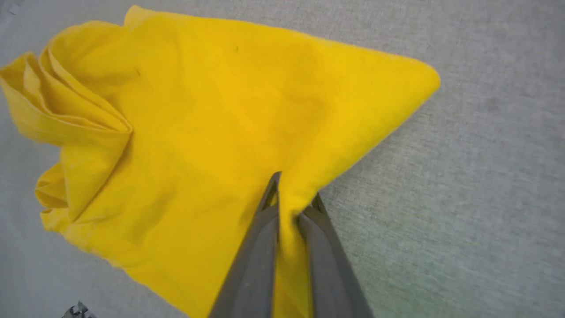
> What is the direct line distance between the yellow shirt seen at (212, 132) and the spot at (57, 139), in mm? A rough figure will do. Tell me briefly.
100 mm
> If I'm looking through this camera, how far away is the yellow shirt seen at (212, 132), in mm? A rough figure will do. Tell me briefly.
Maybe 129 mm.
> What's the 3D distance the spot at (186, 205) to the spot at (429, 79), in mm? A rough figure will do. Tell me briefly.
~146 mm
